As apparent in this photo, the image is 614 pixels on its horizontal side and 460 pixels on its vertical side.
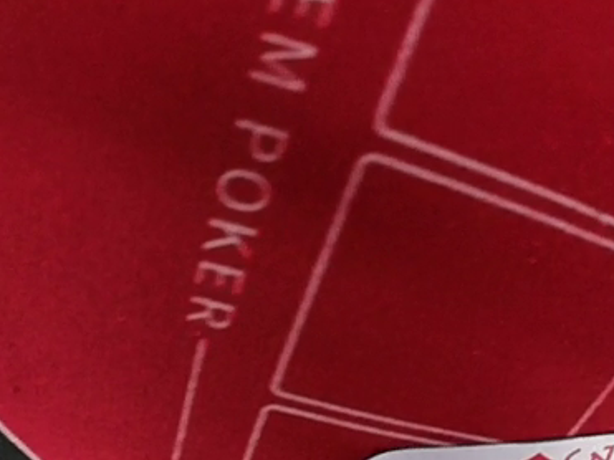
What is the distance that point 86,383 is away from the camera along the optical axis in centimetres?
7.2

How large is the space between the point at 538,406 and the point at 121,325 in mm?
57

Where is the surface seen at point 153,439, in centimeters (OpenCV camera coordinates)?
(-2.3, 3.0, 7.7)

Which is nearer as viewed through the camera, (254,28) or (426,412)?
(254,28)

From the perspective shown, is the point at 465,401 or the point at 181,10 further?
the point at 465,401

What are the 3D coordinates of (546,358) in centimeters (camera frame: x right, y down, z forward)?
(3.1, 1.6, 6.6)

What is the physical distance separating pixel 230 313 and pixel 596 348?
4.7 cm

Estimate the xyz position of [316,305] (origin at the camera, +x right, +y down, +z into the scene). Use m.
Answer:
(0.001, 0.009, 0.064)

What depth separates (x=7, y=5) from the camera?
49mm

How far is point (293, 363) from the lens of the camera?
6.8 cm

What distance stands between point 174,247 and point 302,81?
0.076 ft

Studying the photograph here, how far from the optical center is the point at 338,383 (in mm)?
70

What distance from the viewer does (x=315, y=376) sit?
6.9cm

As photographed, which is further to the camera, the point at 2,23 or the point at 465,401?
the point at 465,401

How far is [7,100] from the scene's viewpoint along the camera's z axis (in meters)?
0.05

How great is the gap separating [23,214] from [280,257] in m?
0.03

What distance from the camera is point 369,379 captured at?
69 millimetres

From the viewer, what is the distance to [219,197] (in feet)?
0.19

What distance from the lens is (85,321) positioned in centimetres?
6.7

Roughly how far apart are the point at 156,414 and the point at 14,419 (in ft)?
0.09
